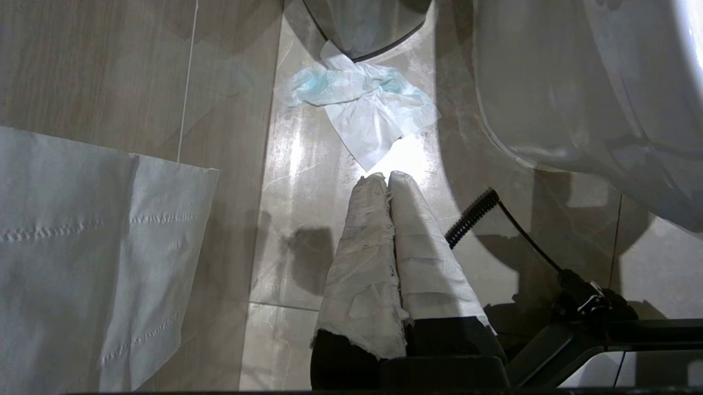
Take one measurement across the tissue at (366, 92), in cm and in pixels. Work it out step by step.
True span ≈ 14.1 cm
Edge pixels: (336, 131), (388, 66)
Span in pixels = √((388 - 336)² + (131 - 66)²) = 83 px
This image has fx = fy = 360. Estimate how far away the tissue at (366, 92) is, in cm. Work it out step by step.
Distance = focal length × true span / span in pixels = 360 × 14.1 / 83 = 61.2 cm
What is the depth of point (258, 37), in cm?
51.6
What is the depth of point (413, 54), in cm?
61.4
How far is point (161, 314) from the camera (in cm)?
16.2
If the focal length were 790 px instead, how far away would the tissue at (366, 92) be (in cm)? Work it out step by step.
Distance = focal length × true span / span in pixels = 790 × 14.1 / 83 = 134.2 cm
